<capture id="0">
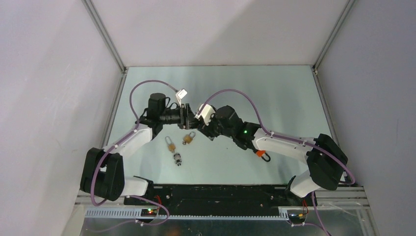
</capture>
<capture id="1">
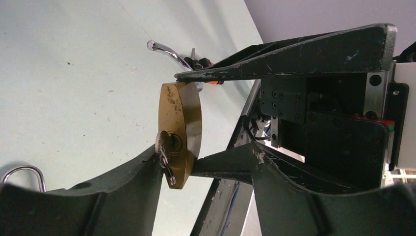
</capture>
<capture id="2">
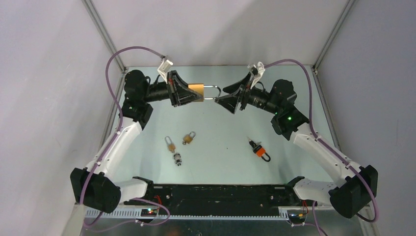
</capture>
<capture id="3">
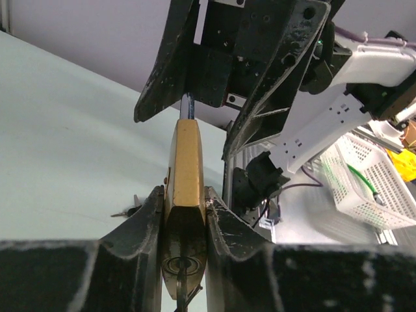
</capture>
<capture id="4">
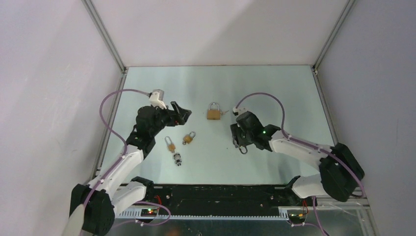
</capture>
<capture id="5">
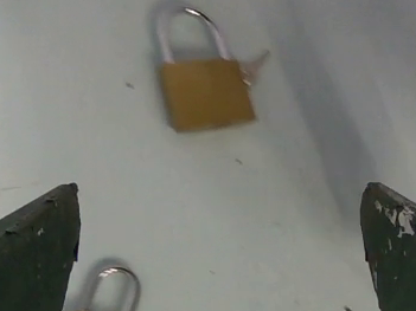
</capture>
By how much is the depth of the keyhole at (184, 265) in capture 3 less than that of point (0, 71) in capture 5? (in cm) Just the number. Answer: 21.2
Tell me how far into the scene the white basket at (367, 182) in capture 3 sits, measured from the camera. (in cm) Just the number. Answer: 101.6
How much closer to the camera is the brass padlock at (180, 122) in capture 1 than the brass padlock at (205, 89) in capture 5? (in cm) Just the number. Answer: 23.3
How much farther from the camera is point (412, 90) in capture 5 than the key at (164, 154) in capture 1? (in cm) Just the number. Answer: 37.8
